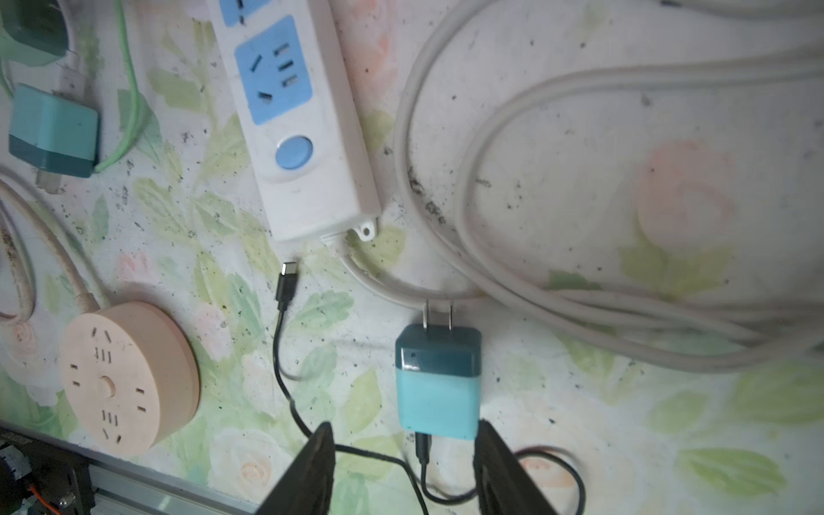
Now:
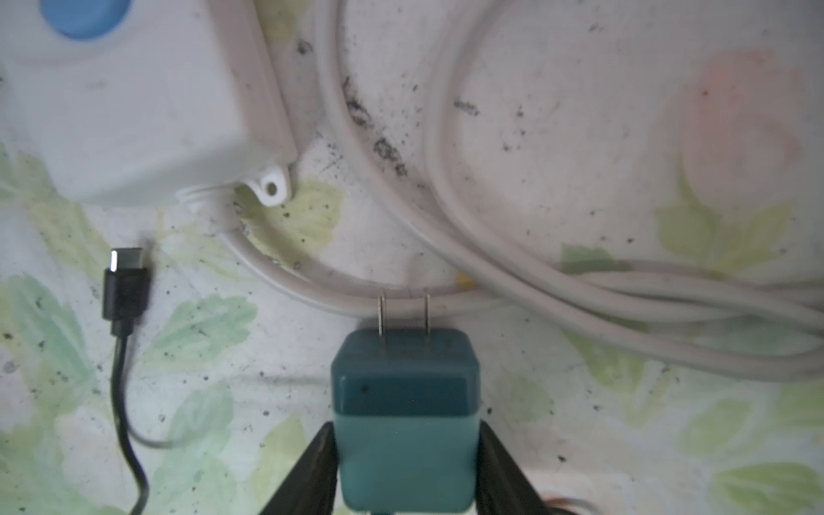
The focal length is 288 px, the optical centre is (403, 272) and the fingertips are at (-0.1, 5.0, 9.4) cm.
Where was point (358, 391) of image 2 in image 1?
[410, 356]
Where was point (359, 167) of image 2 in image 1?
[416, 221]
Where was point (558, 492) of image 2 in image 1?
[549, 444]
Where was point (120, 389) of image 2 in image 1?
[277, 342]
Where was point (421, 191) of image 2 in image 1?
[454, 233]
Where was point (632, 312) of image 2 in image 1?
[600, 319]
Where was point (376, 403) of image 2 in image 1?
[420, 365]
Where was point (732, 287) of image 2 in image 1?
[673, 305]
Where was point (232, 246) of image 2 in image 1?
[345, 264]
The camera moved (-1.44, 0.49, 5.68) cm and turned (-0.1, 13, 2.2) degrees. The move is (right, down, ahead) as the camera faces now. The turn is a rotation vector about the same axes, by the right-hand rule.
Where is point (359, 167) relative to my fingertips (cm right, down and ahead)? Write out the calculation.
Match in image 1: (416, 221)
Lens distortion: small
With the camera's turn undone = (416, 221) rotated by (0.1, -13, -2.2) degrees = (348, 220)
Shift in y = 220 - 167 = 53 px
Pixels from centre = 220 - 272 = -52 px
Depth = (focal length * move down - pixels from centre * move ahead) / shift = (288 * 0.49 - (-52) * 5.68) / 53 = (141.12 - (-295.36)) / 53 = 436.48 / 53 = 8.2 cm
Right of the camera ≈ -1.3 cm
Down from the camera ≈ -2.8 cm
Offset = (right, down, depth) - fingertips = (-1.3, -2.8, 8.2) - (-0.1, 5.0, 9.4) = (-1.2, -7.8, -1.2) cm
Would closing now pinch that exact spot? no
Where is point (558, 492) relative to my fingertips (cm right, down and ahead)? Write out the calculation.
Match in image 1: (549, 444)
Lens distortion: small
With the camera's turn undone = (549, 444) rotated by (0.1, -13, -2.2) degrees = (480, 425)
Shift in x = 480 - 558 = -78 px
Pixels from centre = 480 - 403 = 77 px
Depth = (focal length * move right - pixels from centre * move ahead) / shift = (288 * (-1.44) - 77 * 5.68) / (-78) = (-414.72 - 437.36) / (-78) = -852.08 / (-78) = 10.9 cm
Right of the camera ≈ 5.9 cm
Down from the camera ≈ 7.8 cm
Offset = (right, down, depth) - fingertips = (5.9, 7.8, 10.9) - (-0.1, 5.0, 9.4) = (6.0, 2.8, 1.5) cm
Would closing now pinch that exact spot? no
